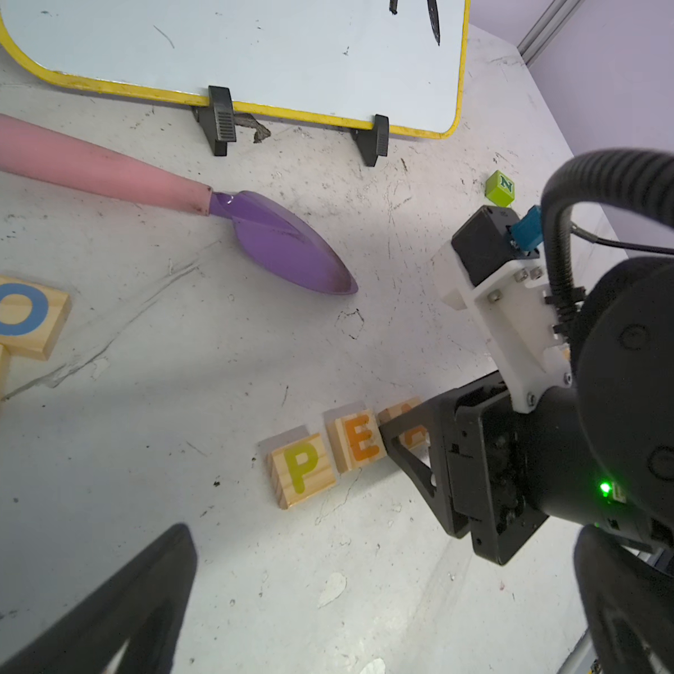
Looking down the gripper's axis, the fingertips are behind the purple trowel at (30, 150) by 0.146 meters.
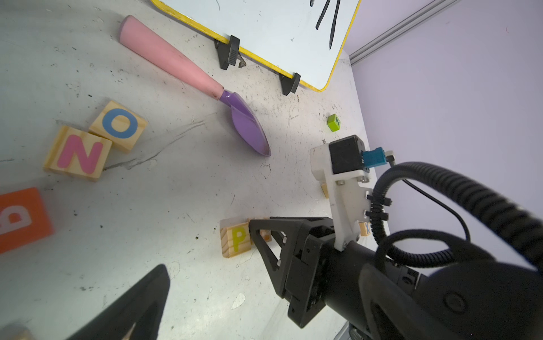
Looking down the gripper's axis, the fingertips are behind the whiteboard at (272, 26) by 0.275 meters.
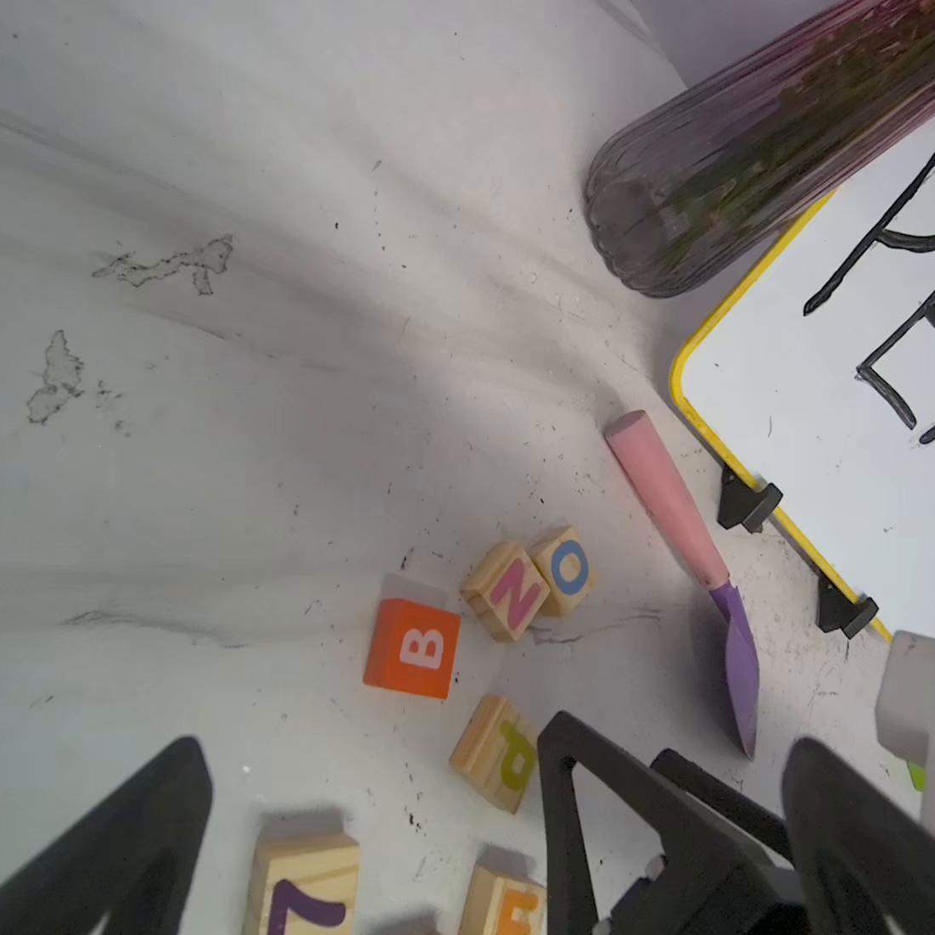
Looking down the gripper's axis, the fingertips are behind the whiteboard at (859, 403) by 0.280 meters.
